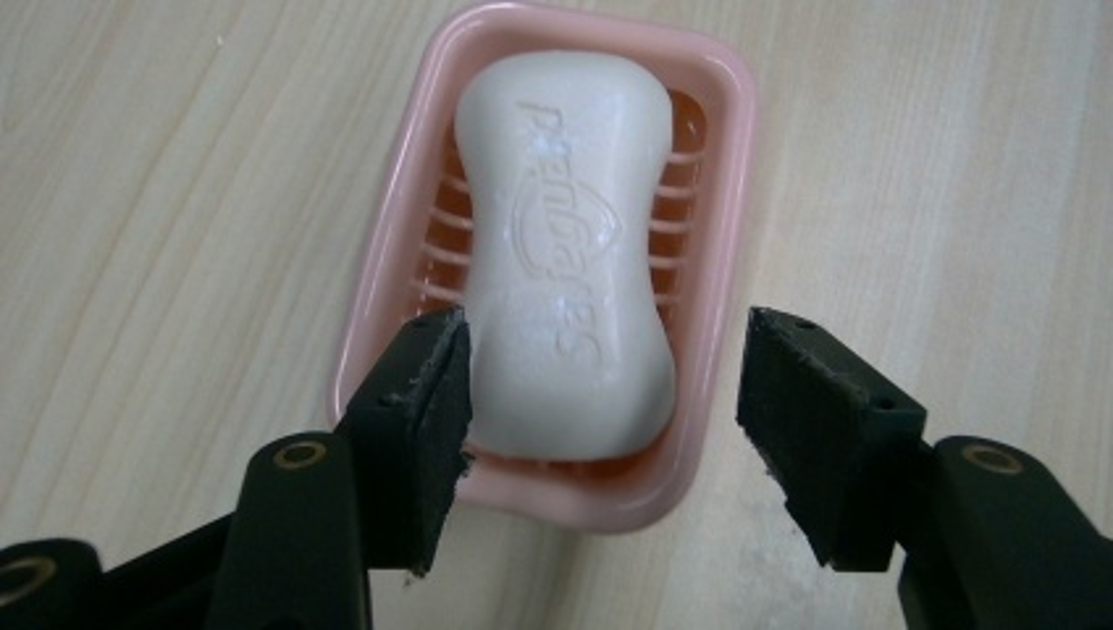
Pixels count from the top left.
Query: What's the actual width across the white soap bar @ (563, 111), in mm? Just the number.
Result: 37
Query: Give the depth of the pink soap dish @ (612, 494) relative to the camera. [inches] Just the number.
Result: 4.9
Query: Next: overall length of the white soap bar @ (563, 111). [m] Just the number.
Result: 0.087
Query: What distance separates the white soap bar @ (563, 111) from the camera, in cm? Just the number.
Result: 12.0
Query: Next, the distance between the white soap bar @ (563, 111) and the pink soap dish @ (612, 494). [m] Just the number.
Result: 0.083
